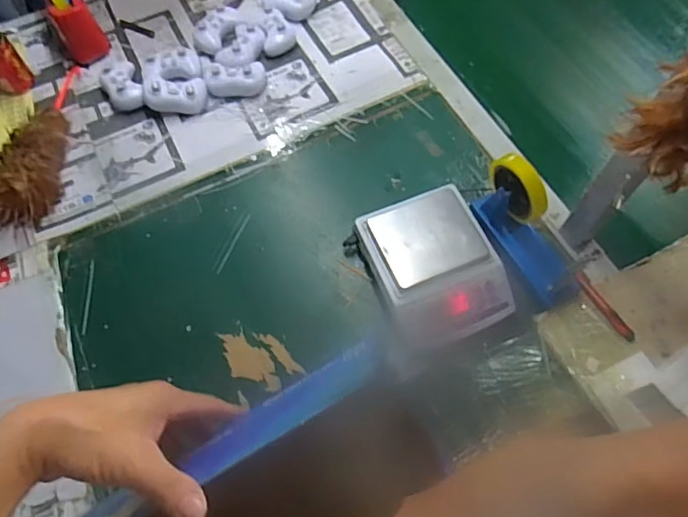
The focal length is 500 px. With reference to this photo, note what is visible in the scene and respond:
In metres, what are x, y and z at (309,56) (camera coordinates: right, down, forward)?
(-0.071, -0.413, 1.017)

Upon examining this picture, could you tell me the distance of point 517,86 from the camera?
1.027m

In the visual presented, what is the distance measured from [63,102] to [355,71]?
22.84 inches

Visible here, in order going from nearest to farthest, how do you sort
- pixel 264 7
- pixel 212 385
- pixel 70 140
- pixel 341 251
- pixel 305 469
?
1. pixel 305 469
2. pixel 212 385
3. pixel 341 251
4. pixel 70 140
5. pixel 264 7

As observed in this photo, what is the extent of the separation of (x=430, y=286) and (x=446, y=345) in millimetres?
88

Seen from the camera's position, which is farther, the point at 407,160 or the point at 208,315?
the point at 407,160

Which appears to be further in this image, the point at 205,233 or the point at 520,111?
the point at 520,111

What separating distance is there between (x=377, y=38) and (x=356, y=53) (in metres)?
0.061

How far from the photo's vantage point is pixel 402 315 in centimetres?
71.5

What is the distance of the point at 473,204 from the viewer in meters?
0.812

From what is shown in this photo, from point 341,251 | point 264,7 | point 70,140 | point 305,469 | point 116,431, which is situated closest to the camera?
point 116,431

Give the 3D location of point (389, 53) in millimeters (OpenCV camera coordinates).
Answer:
(93, -417, 1009)

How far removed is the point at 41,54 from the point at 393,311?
93.3 cm

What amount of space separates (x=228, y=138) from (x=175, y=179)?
0.407 ft

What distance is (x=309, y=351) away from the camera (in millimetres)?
748

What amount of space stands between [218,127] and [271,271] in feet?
1.074

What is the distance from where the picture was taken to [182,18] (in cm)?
108.2

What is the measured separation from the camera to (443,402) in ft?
2.315

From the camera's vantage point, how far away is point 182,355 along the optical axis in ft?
2.438

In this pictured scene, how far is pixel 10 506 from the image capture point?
1.003ft

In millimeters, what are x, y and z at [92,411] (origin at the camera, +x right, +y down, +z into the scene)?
(-168, 102, 331)

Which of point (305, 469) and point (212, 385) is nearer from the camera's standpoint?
point (305, 469)

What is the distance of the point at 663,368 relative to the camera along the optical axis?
0.680m
